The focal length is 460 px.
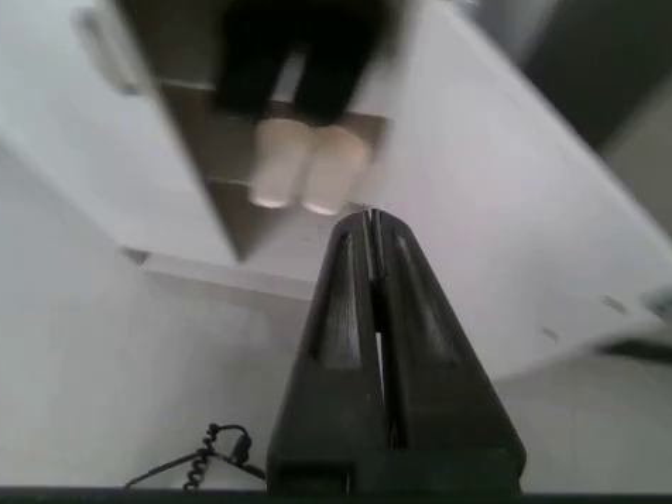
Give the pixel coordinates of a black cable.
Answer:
(206, 453)

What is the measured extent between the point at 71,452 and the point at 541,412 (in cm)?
105.2

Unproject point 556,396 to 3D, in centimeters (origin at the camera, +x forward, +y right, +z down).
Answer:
(105.2, 50.7, 33.1)

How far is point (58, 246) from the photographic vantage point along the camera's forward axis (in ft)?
3.83

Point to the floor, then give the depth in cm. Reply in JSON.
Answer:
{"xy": [30, 324], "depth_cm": 109.7}

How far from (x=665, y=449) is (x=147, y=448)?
1.15 m

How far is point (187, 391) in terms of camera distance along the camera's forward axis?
3.434ft

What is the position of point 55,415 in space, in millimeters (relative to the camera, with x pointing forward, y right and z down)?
(1035, -633, 370)

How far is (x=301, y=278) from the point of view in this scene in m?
0.95

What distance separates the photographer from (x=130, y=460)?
1.01m

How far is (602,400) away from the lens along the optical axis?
1.05m

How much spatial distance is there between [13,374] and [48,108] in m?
0.86

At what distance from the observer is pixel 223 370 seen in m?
1.06

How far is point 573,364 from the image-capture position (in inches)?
42.31

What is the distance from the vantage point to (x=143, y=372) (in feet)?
3.48

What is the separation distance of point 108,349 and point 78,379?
0.09 meters
